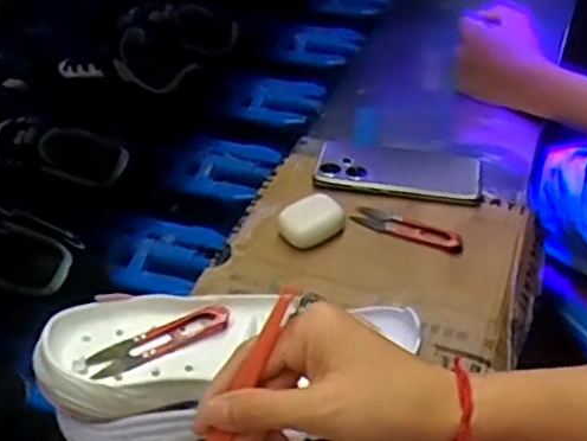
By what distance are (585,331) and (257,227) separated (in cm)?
43.1

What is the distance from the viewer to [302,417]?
342 millimetres

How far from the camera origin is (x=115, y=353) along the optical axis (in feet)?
1.651

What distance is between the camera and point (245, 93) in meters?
0.945

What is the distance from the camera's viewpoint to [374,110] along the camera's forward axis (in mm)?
849

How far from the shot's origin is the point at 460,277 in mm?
632

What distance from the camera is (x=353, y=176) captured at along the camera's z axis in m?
0.717

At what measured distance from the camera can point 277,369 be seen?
0.365 meters

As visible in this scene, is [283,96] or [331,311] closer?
[331,311]

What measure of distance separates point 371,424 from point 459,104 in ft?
1.832

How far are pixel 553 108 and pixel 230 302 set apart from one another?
1.413 feet

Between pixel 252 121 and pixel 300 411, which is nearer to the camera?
pixel 300 411

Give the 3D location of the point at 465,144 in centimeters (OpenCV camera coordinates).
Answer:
(19.6, -8.7, 84.5)

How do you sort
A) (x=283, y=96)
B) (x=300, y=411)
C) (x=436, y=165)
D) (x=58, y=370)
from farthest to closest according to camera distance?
(x=283, y=96)
(x=436, y=165)
(x=58, y=370)
(x=300, y=411)

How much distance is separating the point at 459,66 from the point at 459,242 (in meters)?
0.262

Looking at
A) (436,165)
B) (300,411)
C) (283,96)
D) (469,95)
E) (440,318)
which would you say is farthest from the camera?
(283,96)

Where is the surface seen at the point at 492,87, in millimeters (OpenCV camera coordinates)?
(219, -146, 813)

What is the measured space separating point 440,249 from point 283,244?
13.9cm

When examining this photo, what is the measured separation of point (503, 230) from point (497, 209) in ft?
0.087

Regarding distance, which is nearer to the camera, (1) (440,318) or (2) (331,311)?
(2) (331,311)

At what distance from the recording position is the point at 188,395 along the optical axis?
0.481 metres

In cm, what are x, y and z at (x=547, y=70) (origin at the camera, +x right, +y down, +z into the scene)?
(26.6, -15.7, 77.4)

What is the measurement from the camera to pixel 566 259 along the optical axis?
912 millimetres
